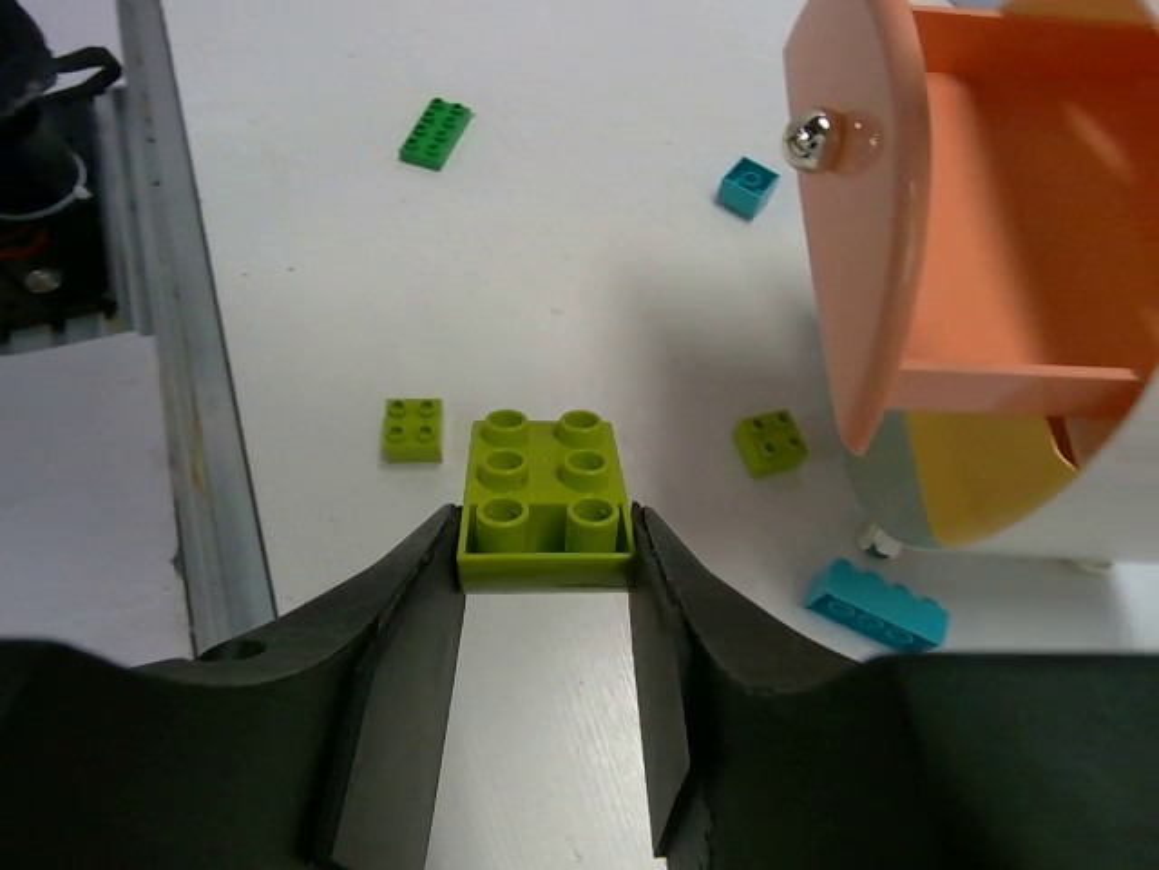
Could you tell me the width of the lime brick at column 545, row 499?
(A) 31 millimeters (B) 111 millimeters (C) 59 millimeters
A
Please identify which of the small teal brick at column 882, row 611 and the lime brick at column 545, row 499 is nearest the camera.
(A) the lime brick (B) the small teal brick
A
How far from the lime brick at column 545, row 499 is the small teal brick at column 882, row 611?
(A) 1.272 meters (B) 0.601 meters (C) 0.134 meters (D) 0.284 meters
D
